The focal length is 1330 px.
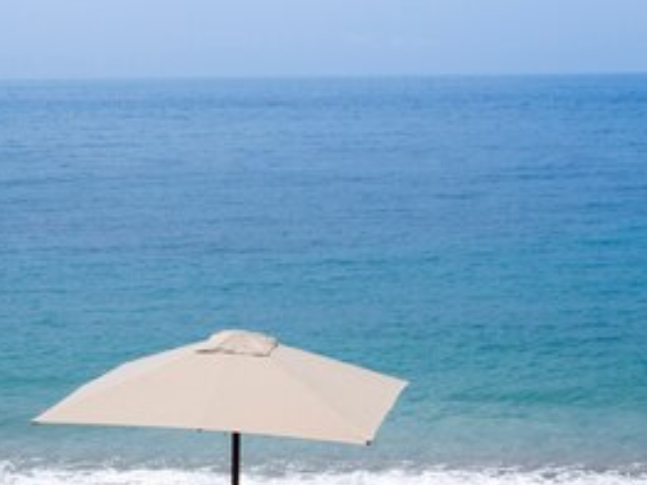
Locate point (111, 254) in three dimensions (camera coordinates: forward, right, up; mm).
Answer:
(40717, -6242, -408)

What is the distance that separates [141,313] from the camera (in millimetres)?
31482

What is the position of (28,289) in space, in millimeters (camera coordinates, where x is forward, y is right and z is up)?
(34923, -7441, -1231)

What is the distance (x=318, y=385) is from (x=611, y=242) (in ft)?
105

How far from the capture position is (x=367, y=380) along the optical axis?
10.6 metres

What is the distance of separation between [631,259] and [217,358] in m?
28.7

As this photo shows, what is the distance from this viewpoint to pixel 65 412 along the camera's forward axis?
977cm

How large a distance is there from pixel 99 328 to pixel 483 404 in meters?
10.7

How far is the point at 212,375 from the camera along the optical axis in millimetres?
9916

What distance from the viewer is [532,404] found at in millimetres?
22139

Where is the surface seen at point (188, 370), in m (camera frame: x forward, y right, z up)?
(10.02, -1.00, -0.96)

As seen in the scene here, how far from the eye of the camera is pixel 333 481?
1864 cm

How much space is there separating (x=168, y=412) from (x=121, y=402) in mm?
410

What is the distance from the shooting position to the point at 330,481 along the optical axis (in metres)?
18.6

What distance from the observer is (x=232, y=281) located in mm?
35815

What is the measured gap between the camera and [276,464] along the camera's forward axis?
19.5 m
